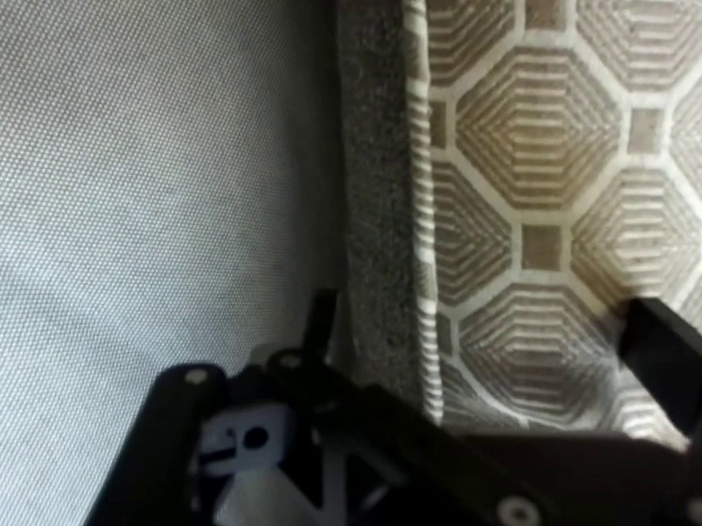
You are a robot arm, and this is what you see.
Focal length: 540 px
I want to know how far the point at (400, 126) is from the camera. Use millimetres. 146 millimetres from the camera.
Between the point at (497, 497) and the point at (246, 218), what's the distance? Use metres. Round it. The distance is about 0.17 metres.
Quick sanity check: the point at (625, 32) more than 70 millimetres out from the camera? yes
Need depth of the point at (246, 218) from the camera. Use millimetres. 217 millimetres from the camera.
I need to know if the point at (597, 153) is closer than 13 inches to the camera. yes
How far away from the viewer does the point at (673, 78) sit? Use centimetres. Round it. Estimated at 15 centimetres.
